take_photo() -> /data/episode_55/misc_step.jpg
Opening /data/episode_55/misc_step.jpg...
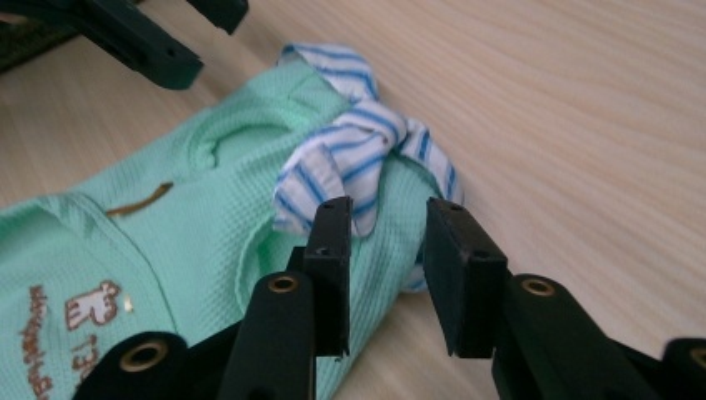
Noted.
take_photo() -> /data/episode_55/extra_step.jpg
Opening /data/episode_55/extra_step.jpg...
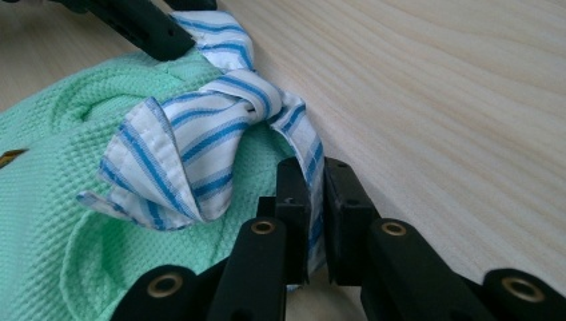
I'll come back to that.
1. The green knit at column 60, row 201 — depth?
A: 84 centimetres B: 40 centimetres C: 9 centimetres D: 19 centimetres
C
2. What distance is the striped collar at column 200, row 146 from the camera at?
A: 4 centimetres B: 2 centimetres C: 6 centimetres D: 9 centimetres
D
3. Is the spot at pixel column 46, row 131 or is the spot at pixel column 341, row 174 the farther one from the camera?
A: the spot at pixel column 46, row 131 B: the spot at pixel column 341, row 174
A
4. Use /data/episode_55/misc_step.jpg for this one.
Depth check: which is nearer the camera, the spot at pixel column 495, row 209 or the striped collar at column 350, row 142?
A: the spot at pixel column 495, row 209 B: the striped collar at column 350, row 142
B
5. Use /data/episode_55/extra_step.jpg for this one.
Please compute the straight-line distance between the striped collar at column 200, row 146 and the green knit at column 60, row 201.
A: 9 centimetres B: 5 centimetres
B
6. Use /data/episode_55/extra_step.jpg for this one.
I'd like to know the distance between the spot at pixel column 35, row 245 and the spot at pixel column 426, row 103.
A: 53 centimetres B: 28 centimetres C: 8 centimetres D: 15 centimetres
D
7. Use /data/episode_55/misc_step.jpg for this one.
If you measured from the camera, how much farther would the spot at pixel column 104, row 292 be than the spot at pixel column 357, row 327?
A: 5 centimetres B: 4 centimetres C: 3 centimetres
A
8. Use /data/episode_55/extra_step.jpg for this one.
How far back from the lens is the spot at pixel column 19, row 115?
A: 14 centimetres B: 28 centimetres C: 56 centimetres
A
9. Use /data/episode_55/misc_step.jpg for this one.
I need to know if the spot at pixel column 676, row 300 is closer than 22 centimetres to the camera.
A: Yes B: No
A
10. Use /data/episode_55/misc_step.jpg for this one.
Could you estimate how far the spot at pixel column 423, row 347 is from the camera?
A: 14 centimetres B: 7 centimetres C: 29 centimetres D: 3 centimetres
A
